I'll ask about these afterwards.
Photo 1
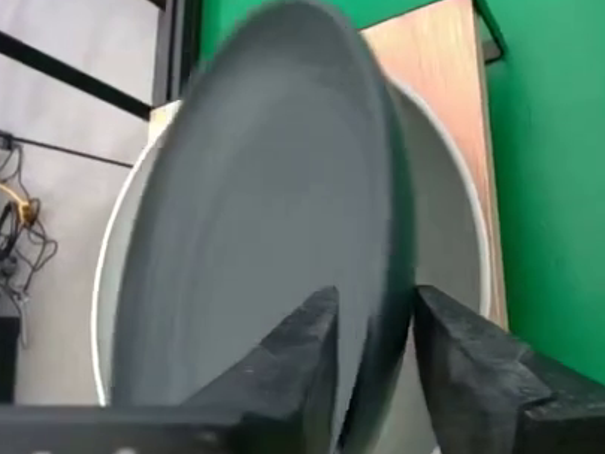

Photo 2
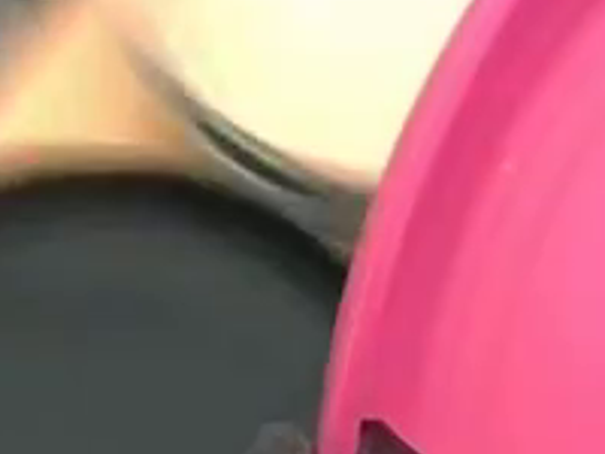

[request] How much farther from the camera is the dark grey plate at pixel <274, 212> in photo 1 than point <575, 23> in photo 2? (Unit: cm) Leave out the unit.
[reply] 6.5
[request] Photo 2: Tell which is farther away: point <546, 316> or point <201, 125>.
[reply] point <201, 125>
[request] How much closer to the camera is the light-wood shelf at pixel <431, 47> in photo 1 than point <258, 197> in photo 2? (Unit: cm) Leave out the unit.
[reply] 14.1
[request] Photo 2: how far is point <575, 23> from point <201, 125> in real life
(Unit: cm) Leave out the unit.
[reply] 21.0
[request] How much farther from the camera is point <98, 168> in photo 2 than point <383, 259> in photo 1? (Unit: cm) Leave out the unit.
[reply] 21.6
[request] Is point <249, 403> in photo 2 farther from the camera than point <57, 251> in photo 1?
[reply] no
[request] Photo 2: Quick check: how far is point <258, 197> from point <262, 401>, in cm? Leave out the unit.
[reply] 6.7
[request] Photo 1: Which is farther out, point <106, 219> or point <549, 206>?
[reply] point <106, 219>
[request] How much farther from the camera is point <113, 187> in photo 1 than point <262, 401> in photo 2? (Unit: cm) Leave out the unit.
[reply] 167.9
